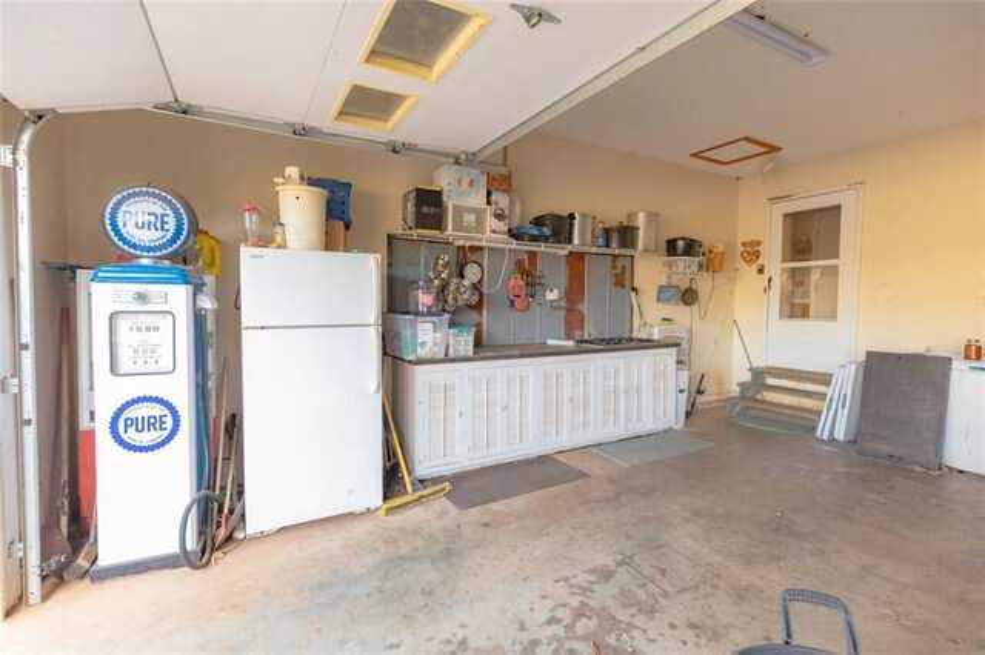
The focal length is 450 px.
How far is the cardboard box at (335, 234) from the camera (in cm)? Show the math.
Edge pixels: (335, 220), (335, 251)
True span ≈ 22.0 cm
Apparent span = 251 − 220 = 31 px
Distance = focal length × true span ÷ apparent span = 450 × 22.0 ÷ 31 = 319.4 cm
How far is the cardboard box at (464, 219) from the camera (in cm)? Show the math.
Edge pixels: (443, 219), (489, 219)
True span ≈ 38.9 cm
Apparent span = 489 − 443 = 46 px
Distance = focal length × true span ÷ apparent span = 450 × 38.9 ÷ 46 = 380.5 cm
